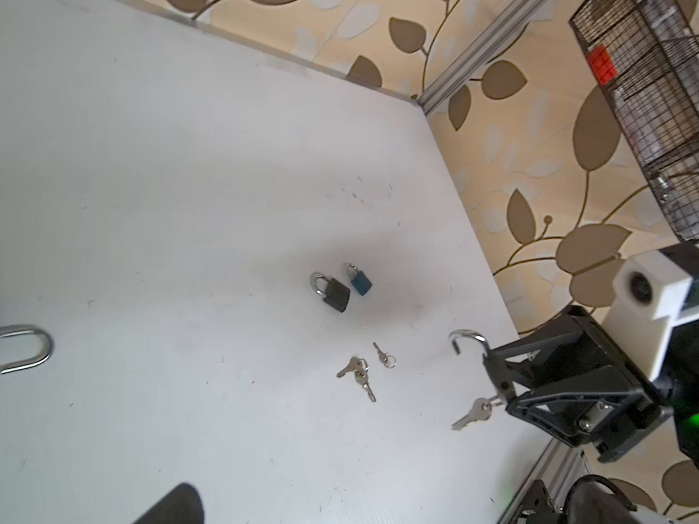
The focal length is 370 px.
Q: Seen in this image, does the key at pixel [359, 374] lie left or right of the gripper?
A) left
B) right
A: A) left
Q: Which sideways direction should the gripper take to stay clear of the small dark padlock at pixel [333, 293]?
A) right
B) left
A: A) right
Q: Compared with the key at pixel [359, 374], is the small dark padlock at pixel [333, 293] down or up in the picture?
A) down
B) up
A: B) up
